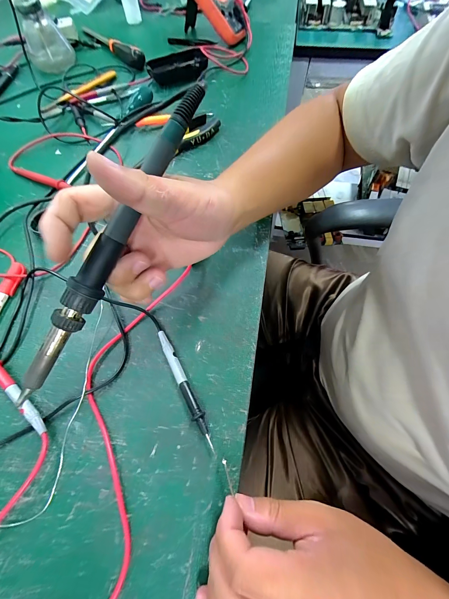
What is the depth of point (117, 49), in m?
0.52
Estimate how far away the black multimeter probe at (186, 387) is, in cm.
23.4
